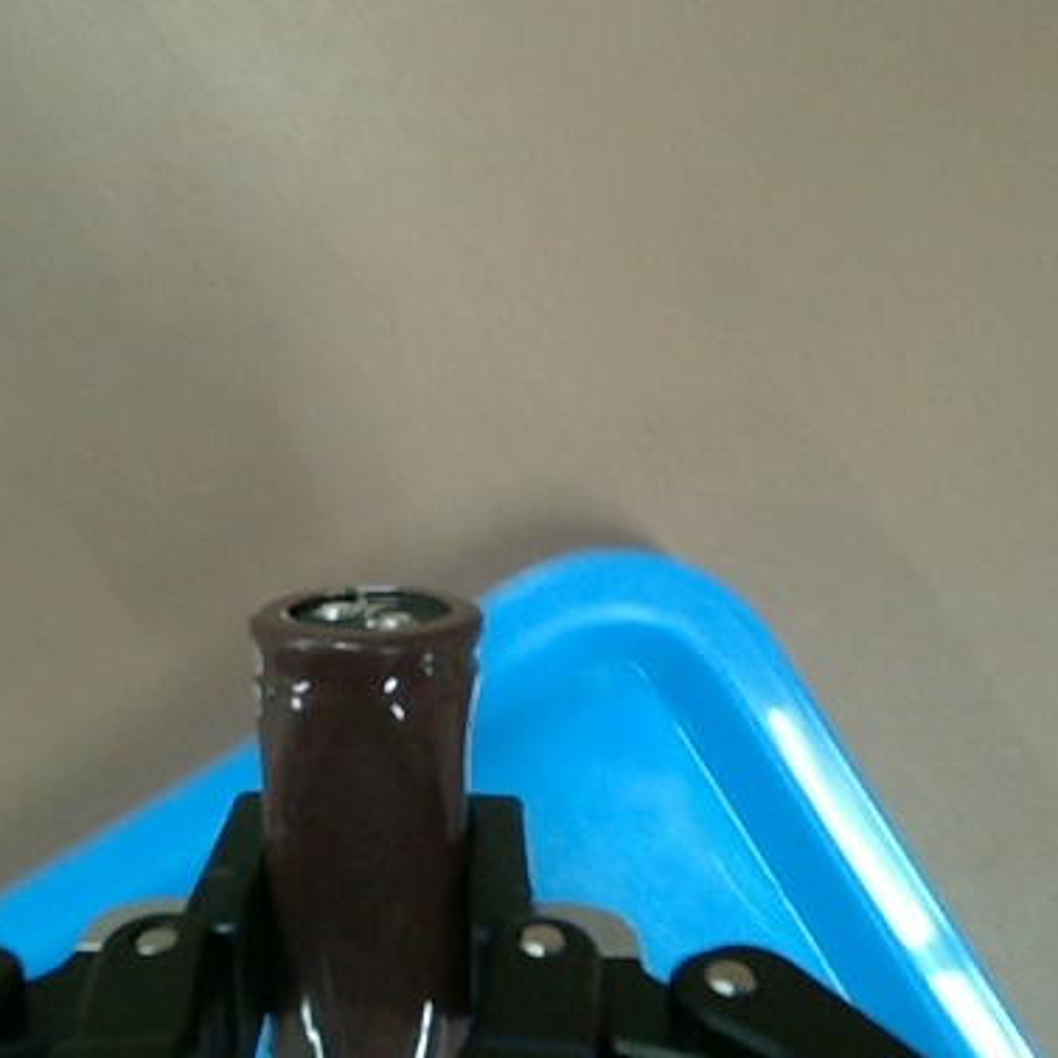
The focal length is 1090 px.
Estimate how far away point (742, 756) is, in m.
0.22
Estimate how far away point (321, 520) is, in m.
0.25
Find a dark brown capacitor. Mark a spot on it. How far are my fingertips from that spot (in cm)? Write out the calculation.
Where the fingertips would meet: pixel (375, 897), depth ≈ 16.4 cm
Dark brown capacitor: pixel (363, 837), depth ≈ 12.8 cm
Forward = object depth - fingertip depth = 12.8 - 16.4 = -3.6 cm
Right of the fingertips ≈ 0.1 cm
Down from the fingertips ≈ -2.1 cm
Distance = √(forward² + right² + down²) = √((-3.6)² + 0.1² + (-2.1)²) = 4.2 cm
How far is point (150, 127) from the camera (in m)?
0.26
